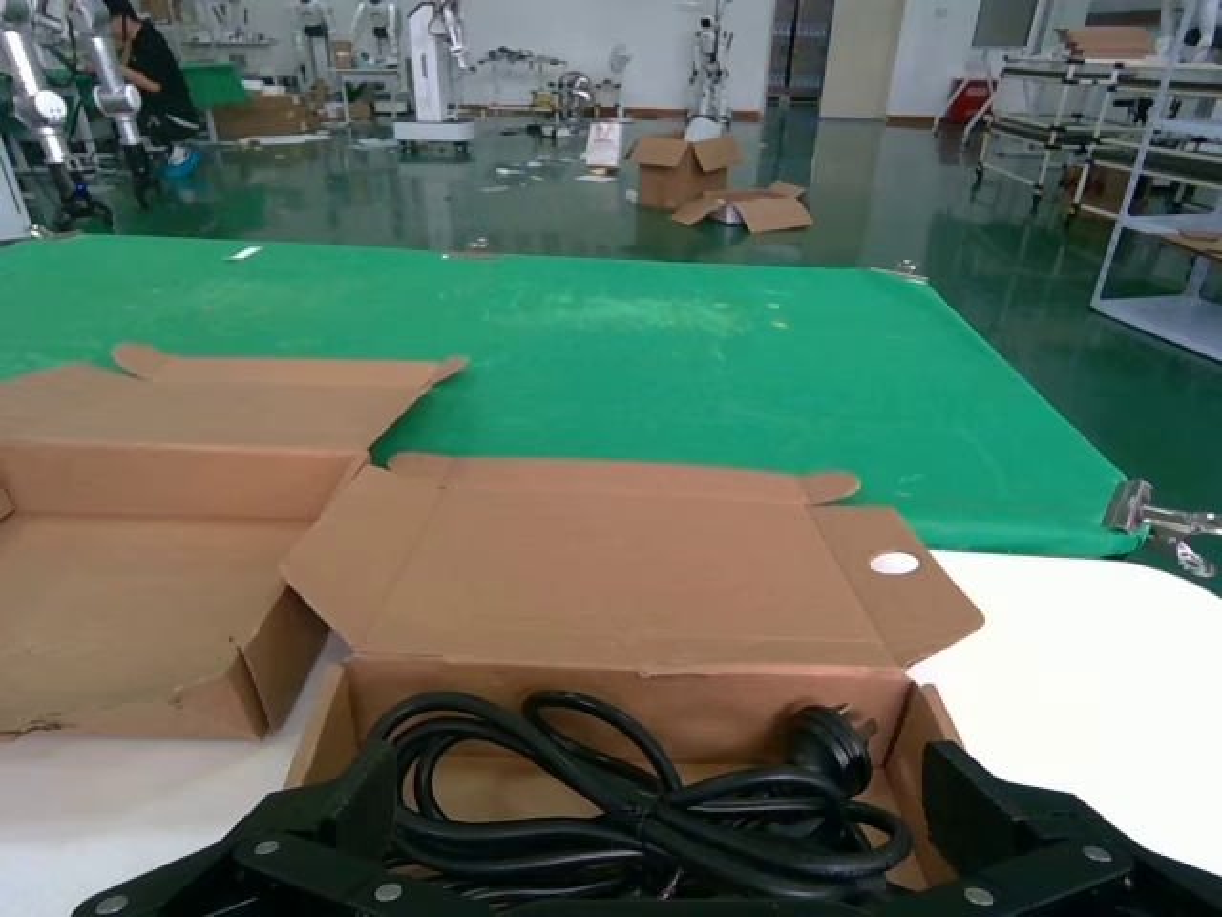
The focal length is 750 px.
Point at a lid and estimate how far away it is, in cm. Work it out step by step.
Pixel: (600, 564)
Opposite edges: (293, 551), (951, 582)
Size in pixels = √((951 - 293)² + (582 - 551)²) = 659 px
Physical size ≈ 31.5 cm
Depth = focal length × physical size / size in pixels = 750 × 31.5 / 659 = 35.8 cm
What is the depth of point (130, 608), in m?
0.401
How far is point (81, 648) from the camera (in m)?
0.373
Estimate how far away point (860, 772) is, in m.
0.272
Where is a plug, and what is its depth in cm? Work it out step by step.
Pixel: (829, 736)
Opposite edges: (793, 720), (872, 764)
Size in pixels = √((872 - 793)² + (764 - 720)²) = 90 px
Physical size ≈ 3.3 cm
Depth = focal length × physical size / size in pixels = 750 × 3.3 / 90 = 27.5 cm
